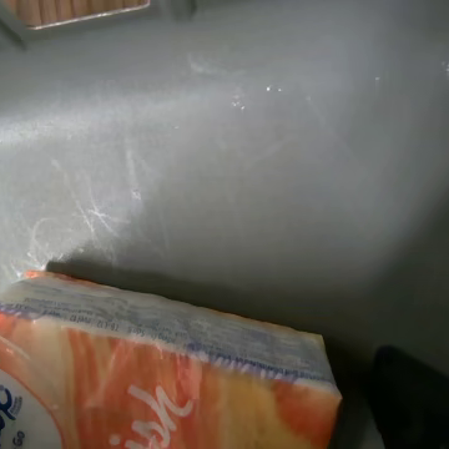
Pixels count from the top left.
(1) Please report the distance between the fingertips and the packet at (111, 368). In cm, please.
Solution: Looks like 2.5 cm.
